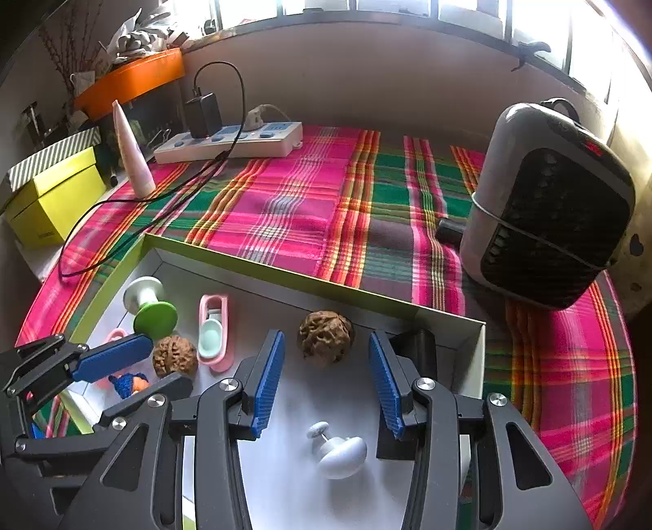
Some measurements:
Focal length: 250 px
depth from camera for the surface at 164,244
16.0 cm
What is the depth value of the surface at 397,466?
9.6 cm
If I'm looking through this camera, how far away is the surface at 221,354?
12.0 cm
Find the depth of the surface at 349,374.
13.0 cm
